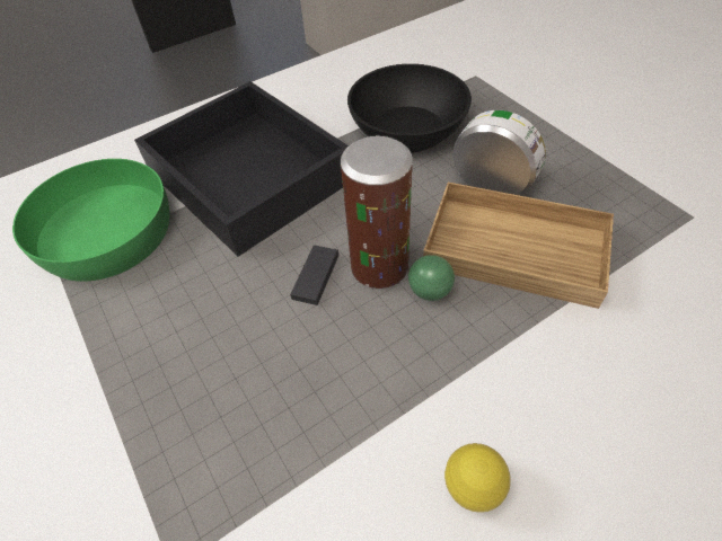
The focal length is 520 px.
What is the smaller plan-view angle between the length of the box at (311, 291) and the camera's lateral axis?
About 73 degrees
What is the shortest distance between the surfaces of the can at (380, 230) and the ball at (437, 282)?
About 0.6 cm
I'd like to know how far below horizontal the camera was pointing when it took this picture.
About 52 degrees
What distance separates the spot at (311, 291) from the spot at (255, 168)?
About 18.6 cm
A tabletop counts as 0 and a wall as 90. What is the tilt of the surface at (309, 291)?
About 1 degree
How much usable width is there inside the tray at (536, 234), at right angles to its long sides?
About 9.0 cm
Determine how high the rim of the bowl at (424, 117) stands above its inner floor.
About 4.0 cm
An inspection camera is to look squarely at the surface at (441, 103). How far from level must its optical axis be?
About 38 degrees
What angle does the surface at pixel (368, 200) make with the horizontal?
About 90 degrees
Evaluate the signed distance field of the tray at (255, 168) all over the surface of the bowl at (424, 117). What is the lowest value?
About 3.5 cm
